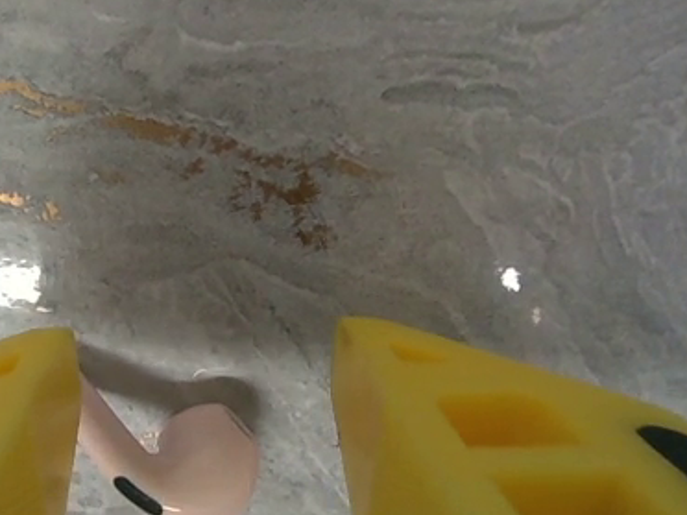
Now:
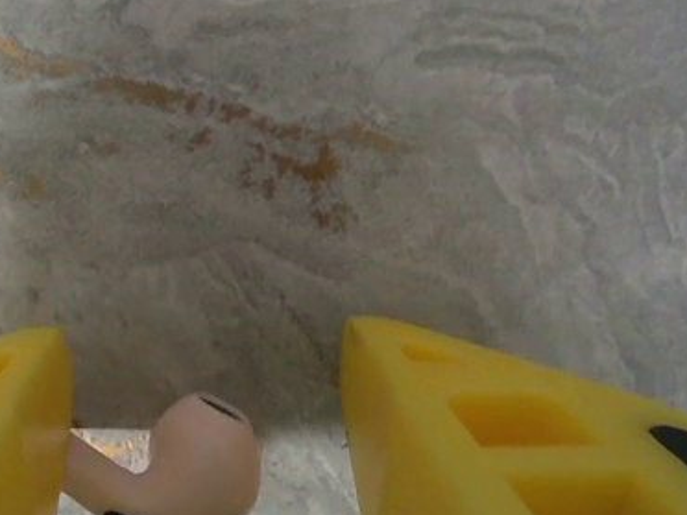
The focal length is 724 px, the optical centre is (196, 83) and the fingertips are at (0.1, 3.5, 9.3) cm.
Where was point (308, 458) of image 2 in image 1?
[301, 455]
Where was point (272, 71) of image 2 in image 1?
[255, 107]
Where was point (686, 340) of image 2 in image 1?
[645, 348]
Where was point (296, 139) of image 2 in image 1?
[279, 167]
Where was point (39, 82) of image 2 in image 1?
[53, 120]
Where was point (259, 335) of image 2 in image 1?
[253, 343]
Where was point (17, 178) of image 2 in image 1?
[36, 204]
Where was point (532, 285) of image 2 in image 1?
[499, 297]
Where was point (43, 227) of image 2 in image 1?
[60, 247]
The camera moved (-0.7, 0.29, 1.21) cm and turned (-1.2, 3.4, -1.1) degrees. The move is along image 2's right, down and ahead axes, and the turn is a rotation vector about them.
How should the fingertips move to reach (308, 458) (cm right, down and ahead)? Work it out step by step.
Match in image 1: (301, 455)
Lens distortion: small
Corrected for the turn = (301, 455) rotated by (1.2, -3.4, 1.1) degrees = (250, 435)
Shift in x = 250 - 308 = -58 px
Pixels from centre = 250 - 196 = 54 px
Depth = (focal length * move right - pixels from centre * move ahead) / shift = (724 * (-0.7) - 54 * 1.21) / (-58) = (-506.8 - 65.34) / (-58) = -572.14 / (-58) = 9.9 cm
Right of the camera = (x - centre x) * depth / focal length = (308 - 196) * 9.9 / 724 = 1.5 cm
Down from the camera = (y - centre y) * depth / focal length = (458 - 83) * 9.9 / 724 = 5.1 cm
Offset = (right, down, depth) - fingertips = (1.5, 5.1, 9.9) - (0.1, 3.5, 9.3) = (1.4, 1.6, 0.6) cm
Between the fingers? maybe
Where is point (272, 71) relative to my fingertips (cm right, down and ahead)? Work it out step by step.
Match in image 1: (255, 107)
Lens distortion: small
Corrected for the turn = (255, 107) rotated by (1.2, -3.4, 1.1) degrees = (212, 92)
Shift in x = 212 - 272 = -60 px
Pixels from centre = 212 - 196 = 16 px
Depth = (focal length * move right - pixels from centre * move ahead) / shift = (724 * (-0.7) - 16 * 1.21) / (-60) = (-506.8 - 19.36) / (-60) = -526.16 / (-60) = 8.8 cm
Right of the camera = (x - centre x) * depth / focal length = (272 - 196) * 8.8 / 724 = 0.9 cm
Down from the camera = (y - centre y) * depth / focal length = (71 - 83) * 8.8 / 724 = -0.1 cm
Offset = (right, down, depth) - fingertips = (0.9, -0.1, 8.8) - (0.1, 3.5, 9.3) = (0.8, -3.6, -0.5) cm
Between the fingers? no
